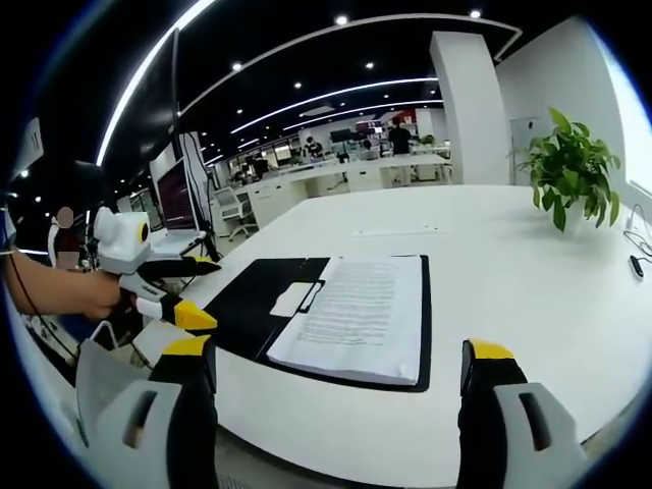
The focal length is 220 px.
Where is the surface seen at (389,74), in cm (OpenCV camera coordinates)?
(127.3, -401.6, 360.8)

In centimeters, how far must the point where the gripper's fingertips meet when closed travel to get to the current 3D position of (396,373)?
14.3

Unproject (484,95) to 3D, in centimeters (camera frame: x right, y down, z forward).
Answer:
(183.2, -188.7, 161.4)

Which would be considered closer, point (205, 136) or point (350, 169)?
point (350, 169)

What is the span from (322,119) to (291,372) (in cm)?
684.9

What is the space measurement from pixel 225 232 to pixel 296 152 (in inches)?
142.49

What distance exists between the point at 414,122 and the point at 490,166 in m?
4.558

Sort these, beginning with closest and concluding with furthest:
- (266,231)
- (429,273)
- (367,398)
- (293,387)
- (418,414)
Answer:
(418,414) < (367,398) < (293,387) < (429,273) < (266,231)

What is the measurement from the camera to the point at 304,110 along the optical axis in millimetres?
5261

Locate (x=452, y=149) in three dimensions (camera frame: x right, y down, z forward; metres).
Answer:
(1.632, -1.385, 2.405)

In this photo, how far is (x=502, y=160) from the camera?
6.405 ft

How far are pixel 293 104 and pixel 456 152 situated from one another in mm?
4120

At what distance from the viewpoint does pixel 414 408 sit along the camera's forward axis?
0.180 m

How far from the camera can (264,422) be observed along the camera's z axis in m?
0.191

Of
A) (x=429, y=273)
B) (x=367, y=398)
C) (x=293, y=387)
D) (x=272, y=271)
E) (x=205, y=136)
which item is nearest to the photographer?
(x=367, y=398)

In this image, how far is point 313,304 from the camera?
37.7cm

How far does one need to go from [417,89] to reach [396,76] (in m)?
1.704

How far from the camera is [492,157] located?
1985mm

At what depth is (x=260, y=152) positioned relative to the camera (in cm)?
566.8

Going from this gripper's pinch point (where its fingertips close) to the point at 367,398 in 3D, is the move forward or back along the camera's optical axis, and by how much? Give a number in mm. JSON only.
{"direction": "forward", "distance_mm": 81}

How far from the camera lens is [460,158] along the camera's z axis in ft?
7.160

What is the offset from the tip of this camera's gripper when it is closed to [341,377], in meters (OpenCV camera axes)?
(0.006, 0.101, 0.115)

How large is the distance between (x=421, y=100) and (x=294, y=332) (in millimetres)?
7049

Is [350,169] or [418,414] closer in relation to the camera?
[418,414]

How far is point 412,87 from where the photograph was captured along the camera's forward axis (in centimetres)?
467.1

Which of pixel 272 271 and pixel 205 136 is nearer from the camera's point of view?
pixel 272 271

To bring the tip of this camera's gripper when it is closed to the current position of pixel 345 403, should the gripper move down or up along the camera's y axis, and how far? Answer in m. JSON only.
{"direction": "down", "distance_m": 0.119}
